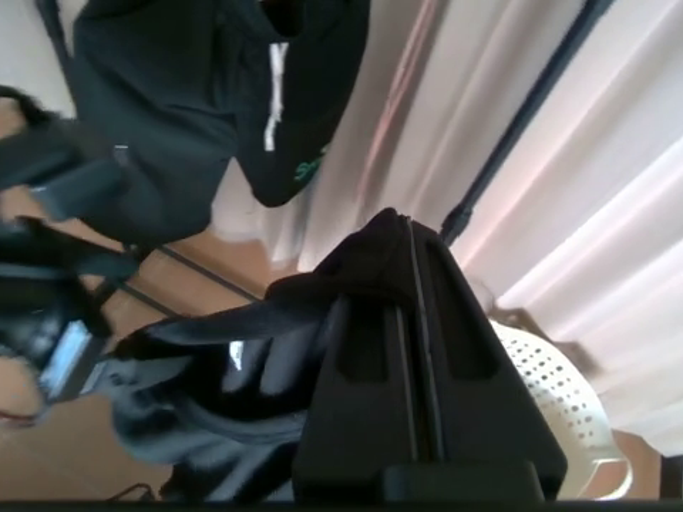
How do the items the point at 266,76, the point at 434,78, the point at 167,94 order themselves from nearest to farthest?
the point at 167,94 → the point at 266,76 → the point at 434,78

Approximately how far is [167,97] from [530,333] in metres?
1.027

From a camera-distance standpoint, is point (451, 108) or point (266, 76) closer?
point (266, 76)

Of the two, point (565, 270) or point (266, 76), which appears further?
point (565, 270)

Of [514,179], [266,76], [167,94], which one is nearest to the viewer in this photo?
[167,94]

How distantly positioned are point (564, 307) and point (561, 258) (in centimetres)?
18.6

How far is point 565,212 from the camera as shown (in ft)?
3.029

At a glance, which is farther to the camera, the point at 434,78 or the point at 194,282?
the point at 194,282

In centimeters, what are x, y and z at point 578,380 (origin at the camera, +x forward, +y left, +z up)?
(116.8, -61.2, -32.2)

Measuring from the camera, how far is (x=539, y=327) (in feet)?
4.043

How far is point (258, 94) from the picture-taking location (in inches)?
25.29

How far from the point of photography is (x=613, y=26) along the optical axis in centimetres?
64.7

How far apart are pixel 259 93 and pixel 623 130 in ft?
1.980

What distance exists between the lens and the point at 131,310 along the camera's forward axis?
1.371 metres

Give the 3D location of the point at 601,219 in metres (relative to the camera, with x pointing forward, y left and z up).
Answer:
(0.892, -0.513, 0.072)

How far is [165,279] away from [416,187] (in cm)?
82.9

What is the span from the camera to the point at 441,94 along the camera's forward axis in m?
0.863

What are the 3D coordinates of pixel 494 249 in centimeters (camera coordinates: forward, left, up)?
(114.8, -38.4, 1.6)

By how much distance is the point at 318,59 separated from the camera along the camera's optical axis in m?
0.717

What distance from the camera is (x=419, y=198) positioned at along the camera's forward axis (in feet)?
3.738

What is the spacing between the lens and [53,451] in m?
1.158

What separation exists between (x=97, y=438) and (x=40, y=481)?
13.9 cm

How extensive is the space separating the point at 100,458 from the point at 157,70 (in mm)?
1042
